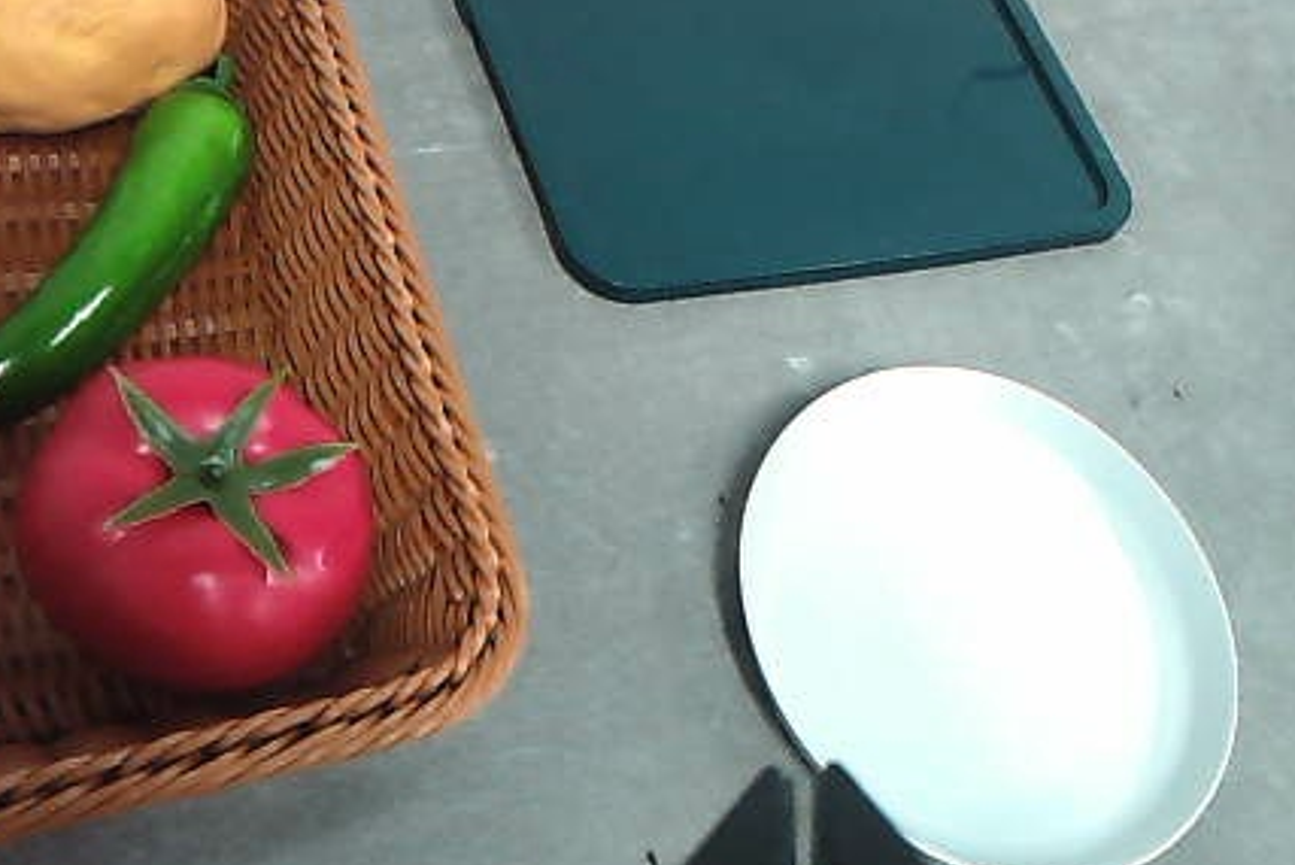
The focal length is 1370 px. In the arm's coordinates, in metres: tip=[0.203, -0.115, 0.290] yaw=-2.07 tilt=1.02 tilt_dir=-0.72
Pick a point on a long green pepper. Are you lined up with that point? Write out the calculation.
Long green pepper: pixel (86, 292)
Spot straight below the gripper: below the image
Gap right in the image ~ -0.131 m
Gap up in the image ~ 0.212 m
Image right, in the arm's axes = (cos(yaw), sin(yaw)) = (cos(-2.07), sin(-2.07)) = (-0.479, -0.878)
Image up, in the arm's axes = (-sin(yaw), cos(yaw)) = (0.878, -0.479)
Move = gap right * image right + gap up * image up = -0.131 * (-0.479, -0.878) + 0.212 * (0.878, -0.479) = (0.249, 0.013) m
New position = tip + move = (0.203, -0.115) + (0.249, 0.013) = (0.452, -0.102) m
Length of the move = sqrt(0.249**2 + 0.013**2) = 0.249 m
Lined up (within 0.02 m)? 0.249 >= 0.02, so no
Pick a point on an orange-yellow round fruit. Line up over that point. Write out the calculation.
Orange-yellow round fruit: pixel (50, 7)
Spot straight below the gripper: below the image
Gap right in the image ~ -0.155 m
Gap up in the image ~ 0.276 m
Image right, in the arm's axes = (cos(yaw), sin(yaw)) = (cos(-2.07), sin(-2.07)) = (-0.479, -0.878)
Image up, in the arm's axes = (-sin(yaw), cos(yaw)) = (0.878, -0.479)
Move = gap right * image right + gap up * image up = -0.155 * (-0.479, -0.878) + 0.276 * (0.878, -0.479) = (0.317, 0.004) m
New position = tip + move = (0.203, -0.115) + (0.317, 0.004) = (0.520, -0.111) m
Length of the move = sqrt(0.317**2 + 0.004**2) = 0.317 m
Lined up to begin with (within 0.02 m)? 0.317 >= 0.02, so no
